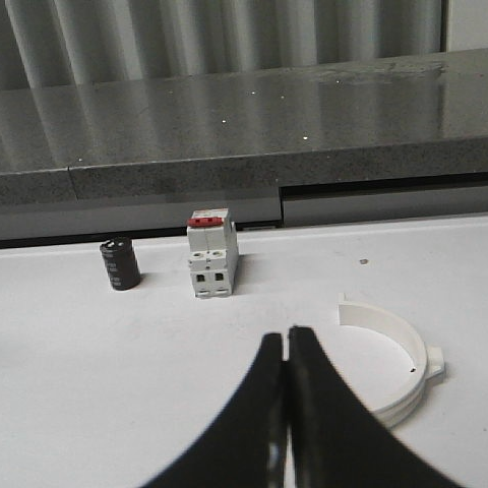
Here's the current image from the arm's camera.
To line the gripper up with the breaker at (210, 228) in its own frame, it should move 0.073 m left and 0.088 m down.
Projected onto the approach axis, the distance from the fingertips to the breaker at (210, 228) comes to 0.337 m.
